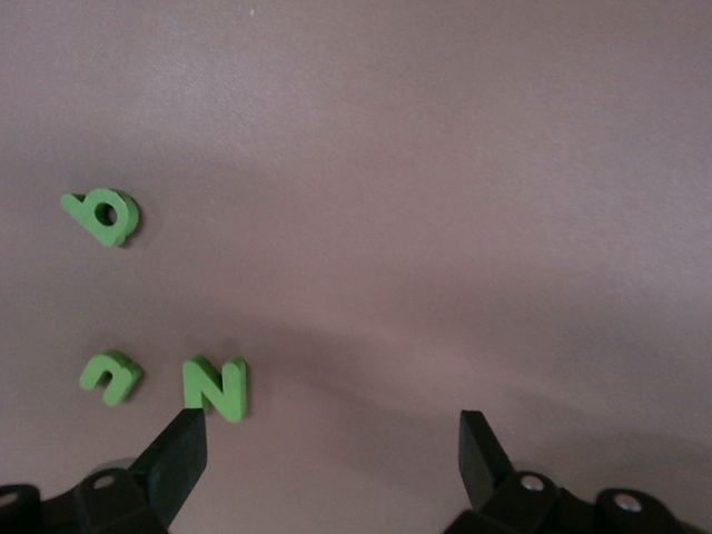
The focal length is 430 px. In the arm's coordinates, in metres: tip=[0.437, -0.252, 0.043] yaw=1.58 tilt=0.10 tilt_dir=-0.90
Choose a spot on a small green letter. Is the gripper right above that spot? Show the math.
Small green letter: pixel (204, 386)
Where the gripper would land: (347, 380)
Offset right in the image ~ -0.071 m
Offset up in the image ~ -0.001 m
Image right, in the arm's axes = (cos(yaw), sin(yaw)) = (cos(1.58), sin(1.58)) = (-0.009, 1.000)
Image up, in the arm's axes = (-sin(yaw), cos(yaw)) = (-1.000, -0.009)
Move = offset right * image right + offset up * image up = -0.071 * (-0.009, 1.000) + (-0.001) * (-1.000, -0.009) = (0.002, -0.071) m
Target = tip + move = (0.437, -0.252) + (0.002, -0.071) = (0.439, -0.323) m
Distance to move = sqrt(0.002**2 + (-0.071)**2) = 0.071 m
Lined up (within 0.02 m)? 0.071 >= 0.02, so no
